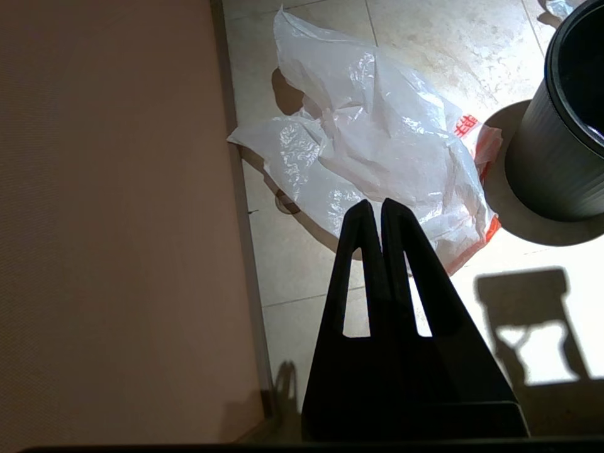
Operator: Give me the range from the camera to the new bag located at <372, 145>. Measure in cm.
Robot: The camera depth at the new bag located at <372, 145> is 58.7 cm.
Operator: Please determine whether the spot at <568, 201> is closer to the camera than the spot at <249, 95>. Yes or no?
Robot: Yes
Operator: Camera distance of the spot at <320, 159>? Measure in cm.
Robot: Seen from the camera, the spot at <320, 159> lies at a depth of 66.8 cm.
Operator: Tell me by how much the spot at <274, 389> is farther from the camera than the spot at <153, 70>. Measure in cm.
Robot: From the camera, the spot at <274, 389> is more distant than the spot at <153, 70> by 18.1 cm.
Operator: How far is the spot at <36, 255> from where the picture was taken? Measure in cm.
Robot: Relative to the camera, the spot at <36, 255> sits at a depth of 27.1 cm.
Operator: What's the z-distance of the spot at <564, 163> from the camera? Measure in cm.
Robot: The picture puts the spot at <564, 163> at a depth of 50.6 cm.
